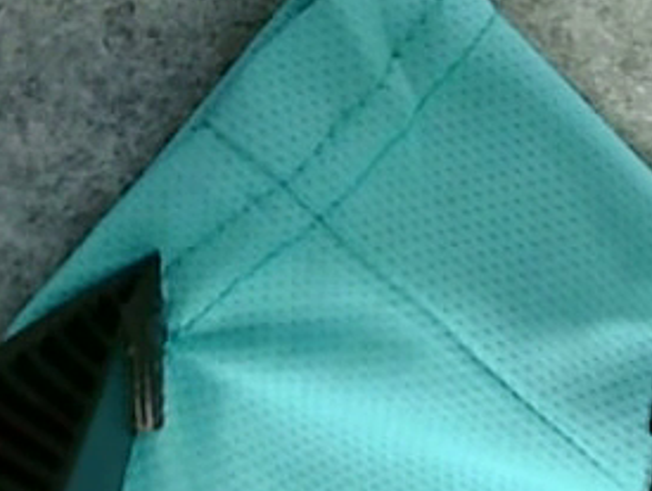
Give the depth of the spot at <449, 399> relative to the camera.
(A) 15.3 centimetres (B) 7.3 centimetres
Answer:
A
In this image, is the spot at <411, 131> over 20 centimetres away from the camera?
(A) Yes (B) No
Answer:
B
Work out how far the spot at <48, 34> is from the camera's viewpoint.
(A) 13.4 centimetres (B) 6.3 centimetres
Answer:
A
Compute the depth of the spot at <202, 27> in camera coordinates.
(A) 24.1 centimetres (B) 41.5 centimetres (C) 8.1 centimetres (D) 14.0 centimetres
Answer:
D
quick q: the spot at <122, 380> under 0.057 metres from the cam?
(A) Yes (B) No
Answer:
B
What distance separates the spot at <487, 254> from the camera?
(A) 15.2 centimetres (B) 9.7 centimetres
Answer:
A
